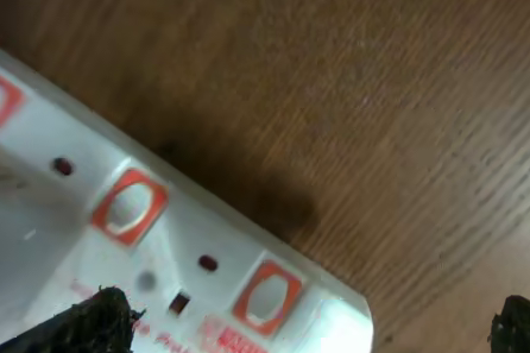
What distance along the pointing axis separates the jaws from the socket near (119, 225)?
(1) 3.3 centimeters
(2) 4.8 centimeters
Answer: (1) 3.3 centimeters
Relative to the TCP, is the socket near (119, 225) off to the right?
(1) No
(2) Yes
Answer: (1) No
